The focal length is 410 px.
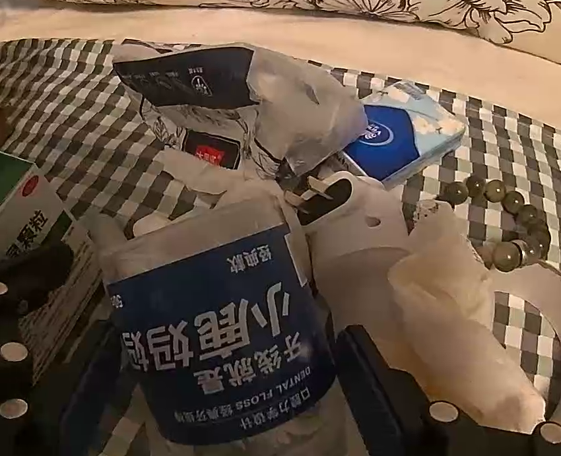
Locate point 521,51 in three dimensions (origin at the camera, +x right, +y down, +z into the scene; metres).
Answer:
(0.222, -0.154, 0.295)

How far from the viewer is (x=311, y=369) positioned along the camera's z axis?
10.6cm

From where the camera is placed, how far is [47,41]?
11.78 inches

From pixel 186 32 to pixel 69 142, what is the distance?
0.144 meters

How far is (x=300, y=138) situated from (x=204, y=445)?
0.359 ft

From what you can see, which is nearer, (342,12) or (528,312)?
(528,312)

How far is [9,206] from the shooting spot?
0.383ft

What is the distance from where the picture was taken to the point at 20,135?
246mm

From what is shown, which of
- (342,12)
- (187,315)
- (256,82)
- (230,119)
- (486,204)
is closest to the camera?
(187,315)

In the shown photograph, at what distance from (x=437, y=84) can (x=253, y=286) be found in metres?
0.230

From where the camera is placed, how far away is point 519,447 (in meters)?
0.070

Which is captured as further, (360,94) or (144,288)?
(360,94)

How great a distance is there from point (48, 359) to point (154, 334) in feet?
0.326

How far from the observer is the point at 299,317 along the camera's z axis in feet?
0.350

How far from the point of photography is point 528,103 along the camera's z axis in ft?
0.828

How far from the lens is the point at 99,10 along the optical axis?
351mm

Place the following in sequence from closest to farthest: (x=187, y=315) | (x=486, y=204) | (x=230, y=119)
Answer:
1. (x=187, y=315)
2. (x=230, y=119)
3. (x=486, y=204)

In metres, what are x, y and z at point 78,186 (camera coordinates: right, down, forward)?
(-0.118, -0.024, 0.217)

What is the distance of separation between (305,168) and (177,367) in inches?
3.84

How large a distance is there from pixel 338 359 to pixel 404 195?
11.9cm

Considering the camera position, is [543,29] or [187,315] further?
[543,29]

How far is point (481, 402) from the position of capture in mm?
92

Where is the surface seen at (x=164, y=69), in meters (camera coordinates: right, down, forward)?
(-0.047, -0.066, 0.155)
